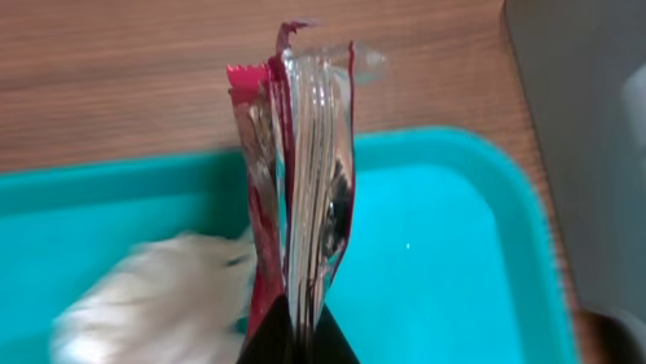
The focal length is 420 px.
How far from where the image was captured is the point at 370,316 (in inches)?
7.07

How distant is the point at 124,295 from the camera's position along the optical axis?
14.7cm

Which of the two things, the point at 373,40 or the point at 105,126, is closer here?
the point at 105,126

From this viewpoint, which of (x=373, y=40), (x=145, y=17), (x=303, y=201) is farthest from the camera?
(x=373, y=40)

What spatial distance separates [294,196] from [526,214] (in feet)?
0.457

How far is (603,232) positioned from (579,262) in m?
0.020

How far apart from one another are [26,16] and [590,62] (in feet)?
0.791

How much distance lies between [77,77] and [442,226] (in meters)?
0.172

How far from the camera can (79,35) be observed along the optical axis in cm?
17.5

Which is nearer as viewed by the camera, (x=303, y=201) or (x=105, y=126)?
(x=303, y=201)

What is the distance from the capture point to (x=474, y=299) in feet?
0.622

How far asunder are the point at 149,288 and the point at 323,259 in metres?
0.094

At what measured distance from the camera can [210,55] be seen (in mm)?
185

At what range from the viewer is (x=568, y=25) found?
185 millimetres

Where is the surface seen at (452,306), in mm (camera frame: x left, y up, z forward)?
(-56, -54, 187)

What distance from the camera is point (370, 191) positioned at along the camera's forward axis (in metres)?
0.187

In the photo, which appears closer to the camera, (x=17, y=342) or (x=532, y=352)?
(x=17, y=342)

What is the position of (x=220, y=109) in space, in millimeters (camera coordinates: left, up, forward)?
(45, 32, 183)

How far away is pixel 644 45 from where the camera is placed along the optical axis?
15.7cm

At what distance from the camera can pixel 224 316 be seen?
0.514 ft

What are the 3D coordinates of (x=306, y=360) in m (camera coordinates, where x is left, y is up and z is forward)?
(0.003, -0.029, 0.070)

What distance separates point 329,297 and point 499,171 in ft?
0.301

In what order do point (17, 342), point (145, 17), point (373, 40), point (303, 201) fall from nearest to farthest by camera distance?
point (303, 201)
point (17, 342)
point (145, 17)
point (373, 40)
